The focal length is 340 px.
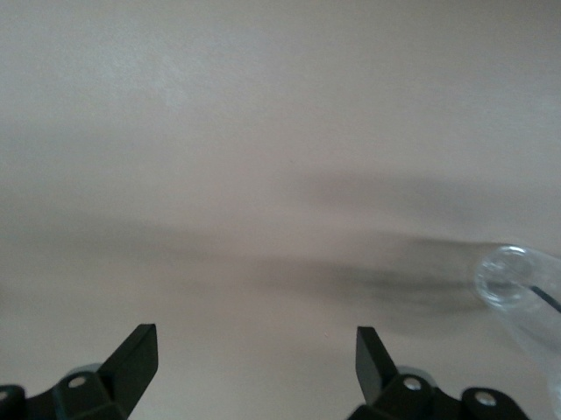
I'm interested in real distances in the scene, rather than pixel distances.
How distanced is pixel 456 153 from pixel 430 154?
0.86 inches

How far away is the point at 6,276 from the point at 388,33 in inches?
17.15

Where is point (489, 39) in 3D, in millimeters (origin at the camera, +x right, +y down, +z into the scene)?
(168, -140, 273)

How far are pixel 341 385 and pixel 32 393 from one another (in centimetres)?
34.4

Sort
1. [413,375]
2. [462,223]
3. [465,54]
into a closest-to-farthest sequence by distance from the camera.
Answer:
[413,375] → [465,54] → [462,223]

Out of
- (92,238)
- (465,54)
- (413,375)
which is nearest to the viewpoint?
(413,375)

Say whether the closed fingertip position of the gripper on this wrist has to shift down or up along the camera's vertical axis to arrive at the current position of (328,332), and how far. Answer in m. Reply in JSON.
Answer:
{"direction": "down", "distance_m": 0.063}

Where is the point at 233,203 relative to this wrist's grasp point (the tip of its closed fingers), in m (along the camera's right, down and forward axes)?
(-0.035, -0.067, 0.152)

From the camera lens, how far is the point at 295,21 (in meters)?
0.278

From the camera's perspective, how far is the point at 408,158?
0.976ft

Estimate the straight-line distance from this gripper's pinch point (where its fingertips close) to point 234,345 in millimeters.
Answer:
206

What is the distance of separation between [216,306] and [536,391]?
0.337 meters

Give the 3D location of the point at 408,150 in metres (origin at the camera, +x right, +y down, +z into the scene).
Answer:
(0.110, -0.054, 0.296)

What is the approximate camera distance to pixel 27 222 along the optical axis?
33.2 centimetres

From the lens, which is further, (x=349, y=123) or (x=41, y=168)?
(x=41, y=168)

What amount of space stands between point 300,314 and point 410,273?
0.114 metres

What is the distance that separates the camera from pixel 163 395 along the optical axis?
14.59 inches

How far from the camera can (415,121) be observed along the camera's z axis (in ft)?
0.951

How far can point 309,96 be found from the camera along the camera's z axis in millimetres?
290

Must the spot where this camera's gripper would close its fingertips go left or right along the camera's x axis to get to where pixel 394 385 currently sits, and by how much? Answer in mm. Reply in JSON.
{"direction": "right", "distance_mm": 45}

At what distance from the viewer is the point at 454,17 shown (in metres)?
0.271

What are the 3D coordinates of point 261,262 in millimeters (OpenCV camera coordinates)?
(-20, 49, 327)

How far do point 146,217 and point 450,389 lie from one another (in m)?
0.354

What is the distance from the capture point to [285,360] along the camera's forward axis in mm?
351

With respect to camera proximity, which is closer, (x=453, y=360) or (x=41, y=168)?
(x=41, y=168)

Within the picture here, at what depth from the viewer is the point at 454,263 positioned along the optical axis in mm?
317

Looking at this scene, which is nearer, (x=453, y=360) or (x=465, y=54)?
(x=465, y=54)
